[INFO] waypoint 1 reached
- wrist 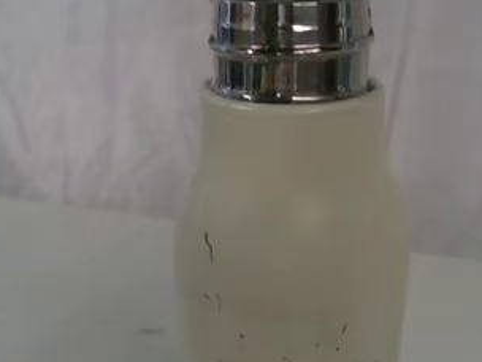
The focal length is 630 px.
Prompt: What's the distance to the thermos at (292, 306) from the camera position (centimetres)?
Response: It's about 14.4 centimeters away.

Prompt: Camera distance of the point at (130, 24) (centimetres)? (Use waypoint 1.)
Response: I'd say 58.5 centimeters.

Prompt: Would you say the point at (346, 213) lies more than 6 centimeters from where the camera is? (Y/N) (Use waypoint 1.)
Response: Y

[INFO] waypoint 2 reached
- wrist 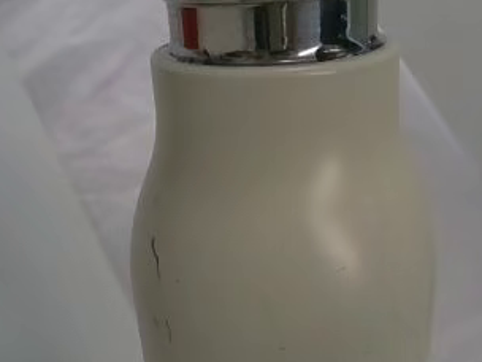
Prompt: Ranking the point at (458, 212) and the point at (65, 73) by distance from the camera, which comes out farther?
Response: It would be the point at (65, 73).

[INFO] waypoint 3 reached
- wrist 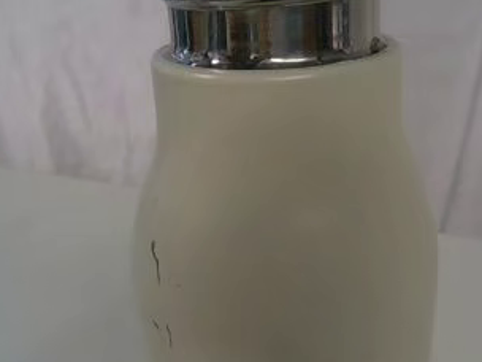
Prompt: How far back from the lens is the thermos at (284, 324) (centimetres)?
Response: 11.3 centimeters, roughly.

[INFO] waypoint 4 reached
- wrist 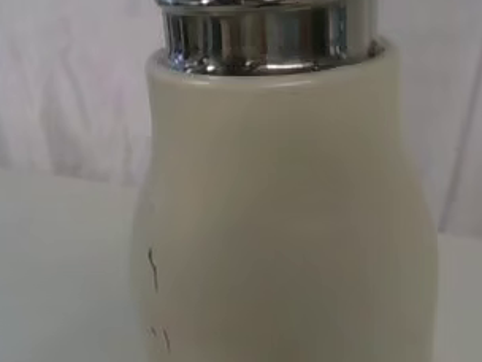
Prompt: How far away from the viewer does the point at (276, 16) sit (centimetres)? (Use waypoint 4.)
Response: Maybe 10.7 centimeters.

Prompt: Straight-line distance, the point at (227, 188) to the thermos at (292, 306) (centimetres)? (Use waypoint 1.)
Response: The distance is about 3.2 centimeters.

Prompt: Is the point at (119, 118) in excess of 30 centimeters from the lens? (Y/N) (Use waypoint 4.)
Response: Y

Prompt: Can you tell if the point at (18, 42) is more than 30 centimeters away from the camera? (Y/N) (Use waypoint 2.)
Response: Y

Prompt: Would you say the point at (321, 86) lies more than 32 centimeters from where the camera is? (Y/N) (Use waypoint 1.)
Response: N

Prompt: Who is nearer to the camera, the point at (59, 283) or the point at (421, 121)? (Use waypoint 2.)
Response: The point at (59, 283) is in front.

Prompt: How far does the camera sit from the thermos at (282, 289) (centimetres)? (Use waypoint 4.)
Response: It's 11.4 centimeters away.

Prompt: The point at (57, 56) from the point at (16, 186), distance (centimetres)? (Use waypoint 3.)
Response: I get 13.8 centimeters.

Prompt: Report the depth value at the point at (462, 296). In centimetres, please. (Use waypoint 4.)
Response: It's roughly 38.8 centimeters from the lens.

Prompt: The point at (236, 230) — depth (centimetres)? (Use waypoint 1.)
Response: About 14.4 centimeters.

